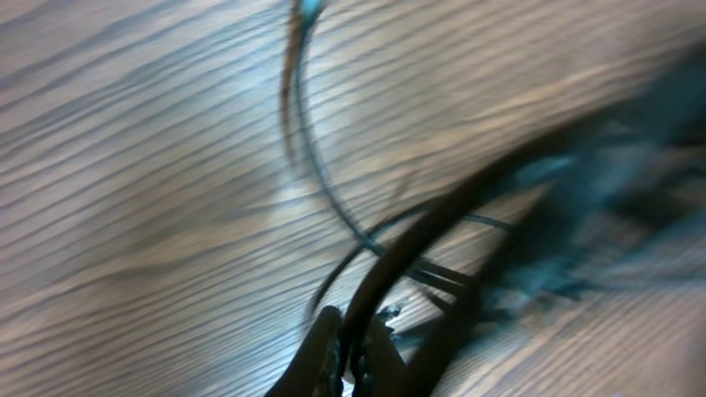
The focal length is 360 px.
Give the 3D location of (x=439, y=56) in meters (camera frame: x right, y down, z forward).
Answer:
(0.050, -0.084, 0.210)

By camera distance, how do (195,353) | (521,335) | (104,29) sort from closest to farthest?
(104,29) < (195,353) < (521,335)

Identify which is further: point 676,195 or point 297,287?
point 676,195

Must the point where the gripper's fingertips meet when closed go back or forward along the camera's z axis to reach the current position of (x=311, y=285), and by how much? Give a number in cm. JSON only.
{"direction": "forward", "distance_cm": 10.7}

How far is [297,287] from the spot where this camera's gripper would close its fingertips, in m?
0.110

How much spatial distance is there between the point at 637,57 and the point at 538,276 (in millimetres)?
172

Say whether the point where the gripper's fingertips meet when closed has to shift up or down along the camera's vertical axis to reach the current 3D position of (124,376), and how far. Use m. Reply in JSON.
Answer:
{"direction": "down", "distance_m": 0.056}

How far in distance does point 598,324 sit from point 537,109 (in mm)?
174

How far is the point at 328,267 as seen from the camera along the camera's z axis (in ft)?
0.669

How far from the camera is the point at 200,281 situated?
0.606ft

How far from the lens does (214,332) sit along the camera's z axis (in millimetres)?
190

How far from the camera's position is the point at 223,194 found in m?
0.183

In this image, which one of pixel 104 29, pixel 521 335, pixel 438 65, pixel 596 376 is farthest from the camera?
pixel 596 376

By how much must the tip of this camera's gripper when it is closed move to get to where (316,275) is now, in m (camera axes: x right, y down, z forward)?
(-0.020, 0.009, 0.107)

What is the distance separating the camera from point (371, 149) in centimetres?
20.4

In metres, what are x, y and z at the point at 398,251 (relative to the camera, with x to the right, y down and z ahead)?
(0.027, 0.032, 0.216)

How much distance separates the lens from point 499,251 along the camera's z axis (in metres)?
0.241

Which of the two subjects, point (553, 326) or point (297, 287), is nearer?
point (297, 287)

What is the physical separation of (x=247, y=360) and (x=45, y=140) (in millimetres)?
145

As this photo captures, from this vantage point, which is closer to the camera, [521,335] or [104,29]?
[104,29]

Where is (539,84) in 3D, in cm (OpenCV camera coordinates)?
(12.2, -7.5, 23.3)

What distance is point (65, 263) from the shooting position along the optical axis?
16.6cm

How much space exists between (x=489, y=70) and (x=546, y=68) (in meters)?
0.045

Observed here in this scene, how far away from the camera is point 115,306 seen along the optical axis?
0.174 meters

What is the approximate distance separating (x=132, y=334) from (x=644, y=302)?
0.361 m

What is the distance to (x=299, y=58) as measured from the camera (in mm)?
187

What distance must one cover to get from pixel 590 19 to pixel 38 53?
0.314 meters
